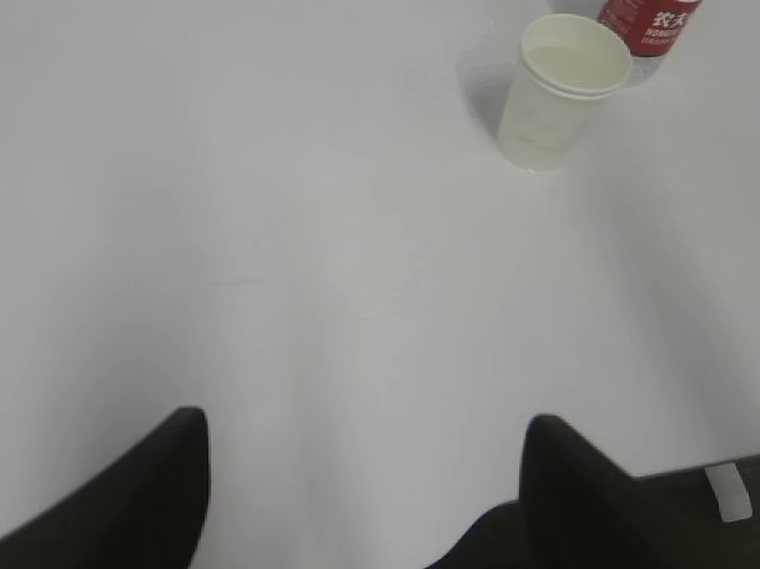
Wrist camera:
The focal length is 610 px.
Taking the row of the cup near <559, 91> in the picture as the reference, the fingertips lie below it.
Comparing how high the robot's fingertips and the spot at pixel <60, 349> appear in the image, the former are lower.
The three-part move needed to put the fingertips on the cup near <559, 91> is 11.6 centimetres to the right, 4.4 centimetres up and 29.0 centimetres forward.
